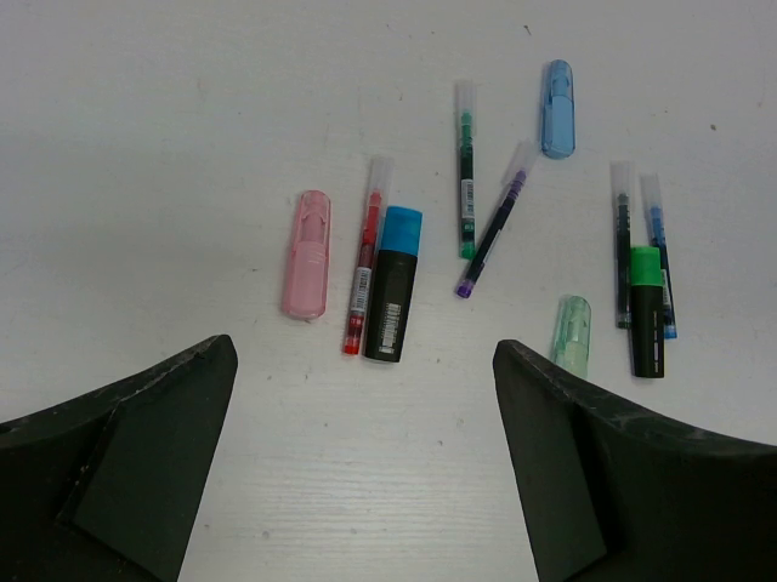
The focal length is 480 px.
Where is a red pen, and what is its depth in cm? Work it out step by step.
Location: (381, 170)
Edges: (353, 354), (383, 157)
Size in pixels = sqrt((383 - 353)**2 + (354 - 157)**2) = 199 px
Real size ~ 14.3 cm
Distance = focal length * real size / size in pixels = 480 * 14.3 / 199 = 34.5 cm
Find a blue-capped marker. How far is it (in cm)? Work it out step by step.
Location: (560, 91)
Edges: (543, 109), (573, 109)
Size in pixels = 573 - 543 = 30 px
Real size ~ 2.5 cm
Distance = focal length * real size / size in pixels = 480 * 2.5 / 30 = 40.0 cm
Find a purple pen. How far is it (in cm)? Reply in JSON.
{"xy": [527, 152], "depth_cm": 37.9}
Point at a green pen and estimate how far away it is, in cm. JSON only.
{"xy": [465, 87], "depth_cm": 37.2}
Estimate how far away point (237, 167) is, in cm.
31.3
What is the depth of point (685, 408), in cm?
38.5
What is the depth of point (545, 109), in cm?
38.5
